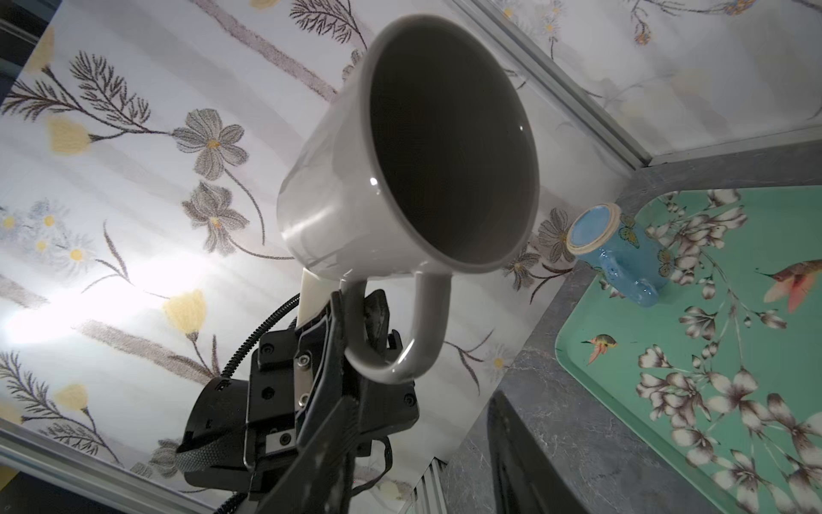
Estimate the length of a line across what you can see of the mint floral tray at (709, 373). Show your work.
Actual size ~ 35.2 cm
Edges: (689, 191), (689, 480)
Size in the image = 480 - 191 = 289 px
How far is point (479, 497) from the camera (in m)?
0.48
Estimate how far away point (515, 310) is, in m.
0.62
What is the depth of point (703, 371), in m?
0.31
